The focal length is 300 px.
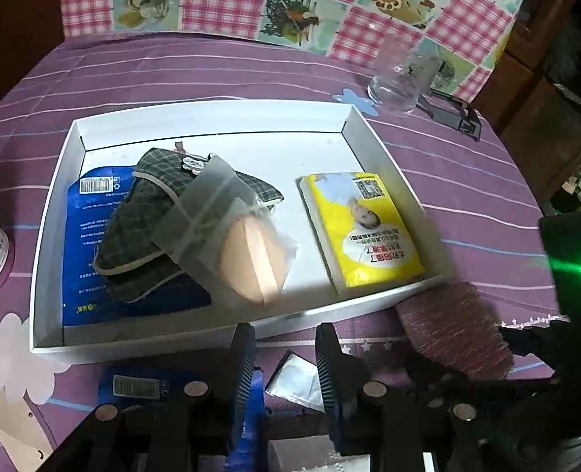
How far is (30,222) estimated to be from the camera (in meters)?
0.18

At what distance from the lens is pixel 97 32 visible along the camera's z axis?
0.35 metres

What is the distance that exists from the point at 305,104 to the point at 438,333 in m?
0.23

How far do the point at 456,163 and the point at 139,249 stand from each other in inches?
14.49

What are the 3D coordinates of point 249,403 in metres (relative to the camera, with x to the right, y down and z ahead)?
(-0.023, 0.095, 0.152)

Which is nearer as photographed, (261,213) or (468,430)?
(468,430)

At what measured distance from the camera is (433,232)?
20.4cm

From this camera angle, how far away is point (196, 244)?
0.15 m

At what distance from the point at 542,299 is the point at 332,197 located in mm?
275

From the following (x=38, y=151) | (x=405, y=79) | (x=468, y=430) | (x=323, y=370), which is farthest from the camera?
(x=405, y=79)

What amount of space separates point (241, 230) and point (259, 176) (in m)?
0.09

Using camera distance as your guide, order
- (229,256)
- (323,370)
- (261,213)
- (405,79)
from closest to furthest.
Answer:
1. (323,370)
2. (229,256)
3. (261,213)
4. (405,79)

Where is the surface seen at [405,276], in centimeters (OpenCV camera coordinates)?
(7.9, 2.7, 19.5)

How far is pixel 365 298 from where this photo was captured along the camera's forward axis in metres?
0.16

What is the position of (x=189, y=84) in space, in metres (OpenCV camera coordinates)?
(-0.120, -0.185, 0.318)

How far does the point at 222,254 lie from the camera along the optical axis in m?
0.17

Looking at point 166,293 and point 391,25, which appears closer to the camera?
point 166,293

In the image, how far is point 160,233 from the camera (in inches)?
5.52

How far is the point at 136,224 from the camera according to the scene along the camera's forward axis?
140mm

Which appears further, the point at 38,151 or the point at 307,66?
the point at 307,66

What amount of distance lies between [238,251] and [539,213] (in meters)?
0.44

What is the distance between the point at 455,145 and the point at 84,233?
1.438 feet

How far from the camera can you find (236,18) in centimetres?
37.4
